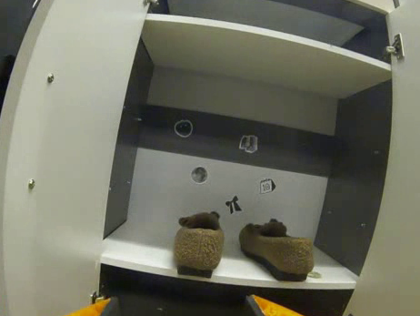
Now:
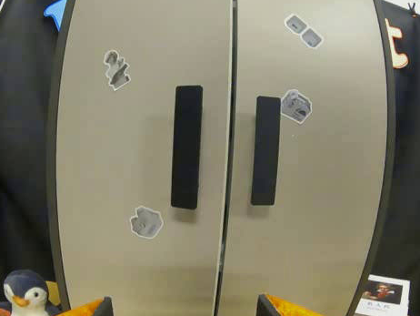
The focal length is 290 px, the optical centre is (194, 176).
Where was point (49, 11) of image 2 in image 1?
hidden
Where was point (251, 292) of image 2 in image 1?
hidden
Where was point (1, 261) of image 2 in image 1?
out of view
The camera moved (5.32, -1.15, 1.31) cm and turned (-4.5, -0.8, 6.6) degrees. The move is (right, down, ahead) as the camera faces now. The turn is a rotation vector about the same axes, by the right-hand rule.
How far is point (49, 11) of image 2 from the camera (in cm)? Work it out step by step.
In image 1: hidden, so can't triangulate
Depth by eye ≈ 82.7 cm
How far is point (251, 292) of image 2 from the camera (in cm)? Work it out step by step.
In image 1: hidden, so can't triangulate
Depth by eye ≈ 34.6 cm
